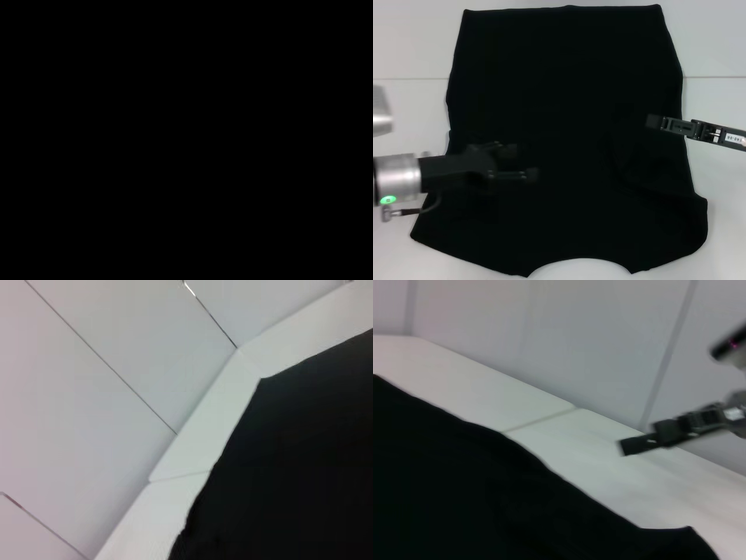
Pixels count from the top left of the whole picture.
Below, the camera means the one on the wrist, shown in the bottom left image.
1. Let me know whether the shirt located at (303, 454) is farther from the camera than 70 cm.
No.
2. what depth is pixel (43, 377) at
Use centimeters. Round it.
85 cm.
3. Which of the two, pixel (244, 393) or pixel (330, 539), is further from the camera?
Pixel (244, 393).
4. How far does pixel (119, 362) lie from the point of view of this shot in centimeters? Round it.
96 cm.
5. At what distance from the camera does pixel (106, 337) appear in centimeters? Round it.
95 cm.
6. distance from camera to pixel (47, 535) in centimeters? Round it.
81 cm.
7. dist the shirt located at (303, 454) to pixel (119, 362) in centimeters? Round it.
61 cm.
